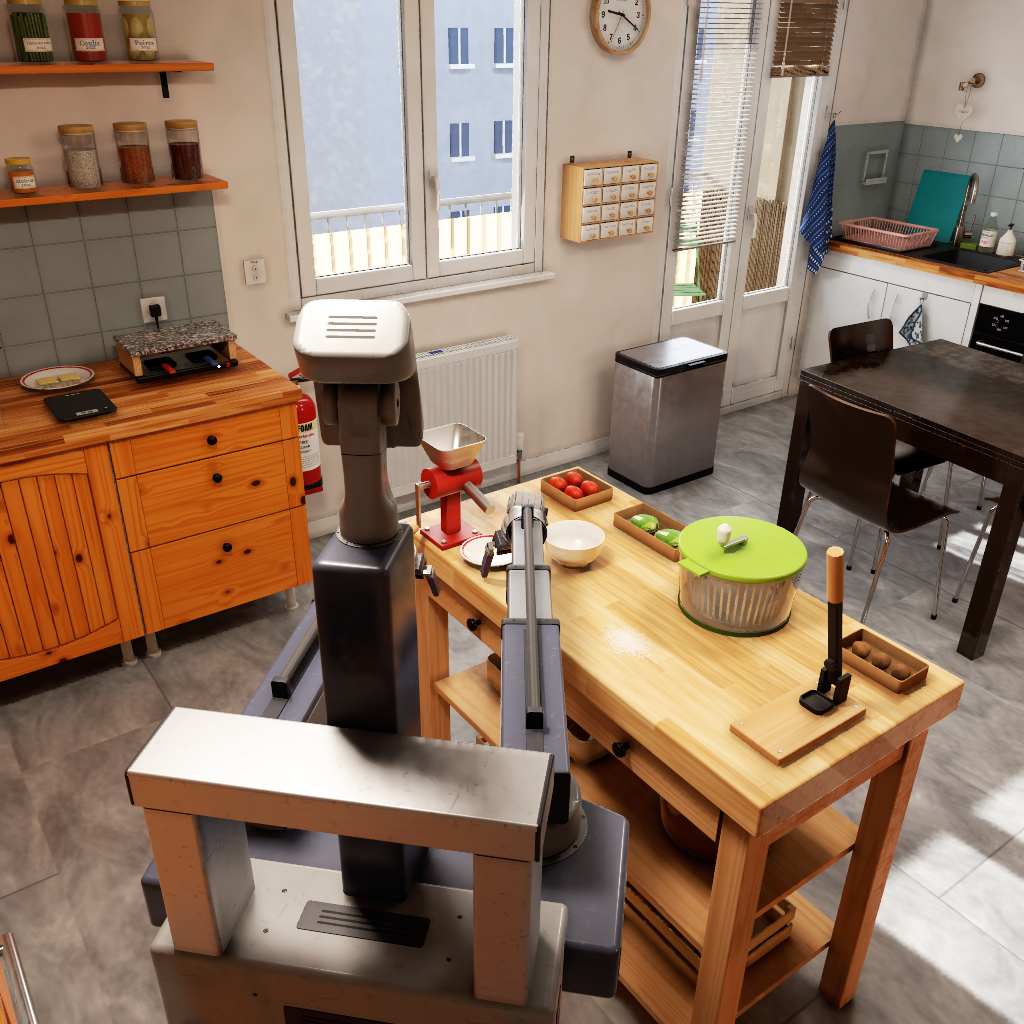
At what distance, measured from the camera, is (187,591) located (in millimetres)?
3140

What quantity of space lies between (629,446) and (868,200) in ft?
7.416

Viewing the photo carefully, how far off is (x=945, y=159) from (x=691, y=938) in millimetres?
4795

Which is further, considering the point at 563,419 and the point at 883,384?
the point at 563,419

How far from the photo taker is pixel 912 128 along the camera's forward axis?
5.283 meters

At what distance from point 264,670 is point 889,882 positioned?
202.8cm

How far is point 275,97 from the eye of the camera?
328.1cm

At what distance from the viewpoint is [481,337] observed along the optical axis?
4.184m

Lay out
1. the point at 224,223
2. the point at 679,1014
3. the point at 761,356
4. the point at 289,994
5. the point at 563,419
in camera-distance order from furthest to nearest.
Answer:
the point at 761,356 > the point at 563,419 > the point at 224,223 > the point at 679,1014 > the point at 289,994

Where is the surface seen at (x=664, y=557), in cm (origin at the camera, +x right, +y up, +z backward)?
(34.4, -10.3, -214.6)

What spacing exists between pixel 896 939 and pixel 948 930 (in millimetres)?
142

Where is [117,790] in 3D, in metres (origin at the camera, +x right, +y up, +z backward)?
(-1.136, -0.802, -2.738)

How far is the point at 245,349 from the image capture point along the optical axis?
3567mm

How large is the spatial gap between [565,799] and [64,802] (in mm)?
2086

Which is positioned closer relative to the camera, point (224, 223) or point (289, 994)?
point (289, 994)

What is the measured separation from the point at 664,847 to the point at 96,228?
8.484 ft

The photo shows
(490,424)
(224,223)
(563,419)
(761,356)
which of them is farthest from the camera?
(761,356)

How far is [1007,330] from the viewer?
455.0 centimetres

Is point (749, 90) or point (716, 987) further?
point (749, 90)

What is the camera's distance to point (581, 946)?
3.638 ft

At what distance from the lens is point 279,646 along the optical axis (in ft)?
11.053

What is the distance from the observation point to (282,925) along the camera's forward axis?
1113 millimetres

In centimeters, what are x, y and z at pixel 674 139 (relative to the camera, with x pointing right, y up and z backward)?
(75.1, 172.2, -439.6)
